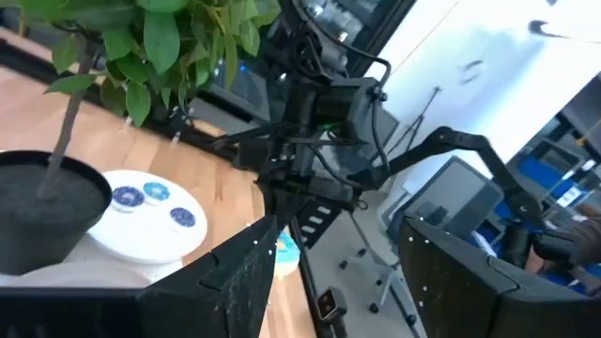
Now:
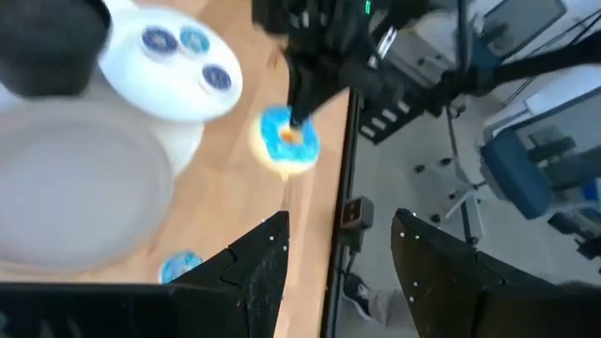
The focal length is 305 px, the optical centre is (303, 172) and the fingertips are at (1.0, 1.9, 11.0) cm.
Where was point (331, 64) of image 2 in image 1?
[297, 184]
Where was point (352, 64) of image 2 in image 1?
[316, 179]
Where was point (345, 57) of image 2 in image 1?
[308, 181]
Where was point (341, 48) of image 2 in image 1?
[301, 173]
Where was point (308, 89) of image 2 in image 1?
[283, 202]
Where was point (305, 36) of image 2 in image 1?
[277, 168]
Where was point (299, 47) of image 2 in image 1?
[271, 177]
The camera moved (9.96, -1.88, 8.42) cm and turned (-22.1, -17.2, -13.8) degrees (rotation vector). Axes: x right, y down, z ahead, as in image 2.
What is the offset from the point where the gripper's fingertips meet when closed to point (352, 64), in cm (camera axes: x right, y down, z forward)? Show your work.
In image 1: (316, 179)
Lens distortion: small
Corrected for the turn = (316, 179) rotated by (22.1, 17.2, 13.8) degrees = (430, 69)
Disparity in x = 430 - 352 = 78 px
Pixels from centre = 430 - 303 = 127 px
Depth = (focal length * move right - pixels from centre * move ahead) / disparity = (305 * 9.96 - 127 * 8.42) / 78 = (3037.8 - 1069.34) / 78 = 1968.46 / 78 = 25.2 cm
Right of the camera = (x - centre x) * depth / focal length = (352 - 303) * 25.2 / 305 = 4.0 cm
Down from the camera = (y - centre y) * depth / focal length = (64 - 172) * 25.2 / 305 = -8.9 cm
From the fingertips = (right, down, depth) - fingertips = (4.0, -8.9, 25.2) - (1.0, 1.9, 11.0) = (3.0, -10.8, 14.2) cm
Between the fingers? no
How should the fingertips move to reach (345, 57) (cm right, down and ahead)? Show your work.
In image 1: (308, 181)
Lens distortion: small
Corrected for the turn = (308, 181) rotated by (22.1, 17.2, 13.8) degrees = (420, 69)
Disparity in x = 420 - 345 = 75 px
Pixels from centre = 420 - 303 = 117 px
Depth = (focal length * move right - pixels from centre * move ahead) / disparity = (305 * 9.96 - 117 * 8.42) / 75 = (3037.8 - 985.14) / 75 = 2052.66 / 75 = 27.4 cm
Right of the camera = (x - centre x) * depth / focal length = (345 - 303) * 27.4 / 305 = 3.8 cm
Down from the camera = (y - centre y) * depth / focal length = (57 - 172) * 27.4 / 305 = -10.3 cm
From the fingertips = (right, down, depth) - fingertips = (3.8, -10.3, 27.4) - (1.0, 1.9, 11.0) = (2.8, -12.2, 16.4) cm
Between the fingers? no
